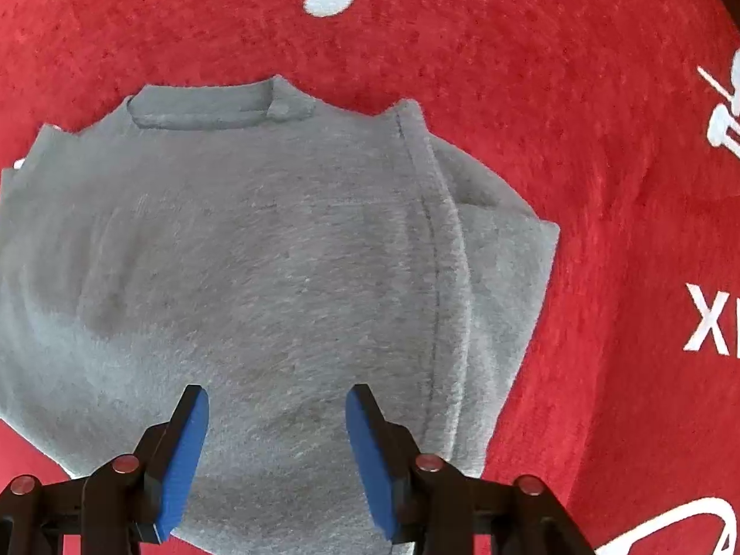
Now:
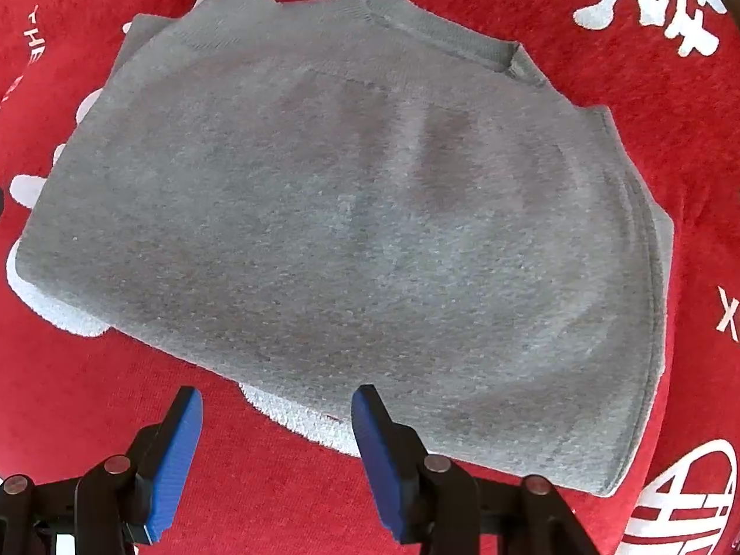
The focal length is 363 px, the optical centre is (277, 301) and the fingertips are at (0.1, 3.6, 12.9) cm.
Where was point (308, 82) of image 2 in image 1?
[66, 227]
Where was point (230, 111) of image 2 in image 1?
[28, 263]
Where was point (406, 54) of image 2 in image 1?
[148, 158]
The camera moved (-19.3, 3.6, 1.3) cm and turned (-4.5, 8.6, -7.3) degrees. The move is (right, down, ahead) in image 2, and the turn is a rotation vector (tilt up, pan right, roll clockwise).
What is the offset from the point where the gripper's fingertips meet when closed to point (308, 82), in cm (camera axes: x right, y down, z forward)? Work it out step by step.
Match in image 1: (66, 227)
Lens distortion: too large to triangulate
Estimated depth ≈ 18.8 cm
Right of the camera ≈ 1.9 cm
Down from the camera ≈ -13.1 cm
From the fingertips = (right, down, depth) − fingertips = (1.9, -13.1, 18.8) − (0.1, 3.6, 12.9) = (1.8, -16.7, 5.9) cm
Would the fingertips close on that exact spot? no
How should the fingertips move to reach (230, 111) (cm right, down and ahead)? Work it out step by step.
Match in image 1: (28, 263)
Lens distortion: too large to triangulate
Estimated depth ≈ 18.9 cm
Right of the camera ≈ -2.7 cm
Down from the camera ≈ -11.1 cm
From the fingertips = (right, down, depth) − fingertips = (-2.7, -11.1, 18.9) − (0.1, 3.6, 12.9) = (-2.8, -14.7, 6.0) cm
Would the fingertips close on that exact spot? no
